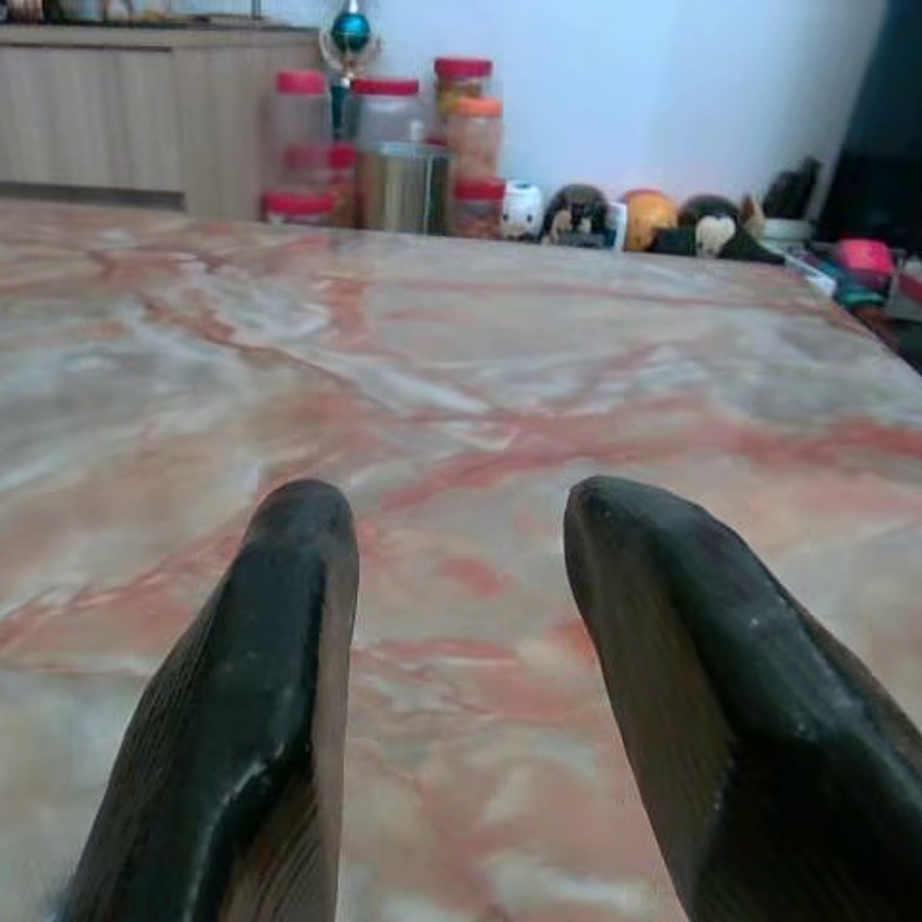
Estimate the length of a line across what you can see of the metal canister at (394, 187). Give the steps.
True size ≈ 12.8 cm
Endpoints: (361, 186), (449, 190)
Apparent size = √((449 - 361)² + (190 - 186)²) = 88 px
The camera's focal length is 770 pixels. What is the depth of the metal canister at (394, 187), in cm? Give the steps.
Distance = focal length · true size / apparent size = 770 · 12.8 / 88 = 112.0 cm
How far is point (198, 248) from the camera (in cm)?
68.8
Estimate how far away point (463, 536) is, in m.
0.31
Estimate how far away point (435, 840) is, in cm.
19.5
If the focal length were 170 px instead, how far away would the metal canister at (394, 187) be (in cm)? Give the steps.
Distance = focal length · true size / apparent size = 170 · 12.8 / 88 = 24.7 cm
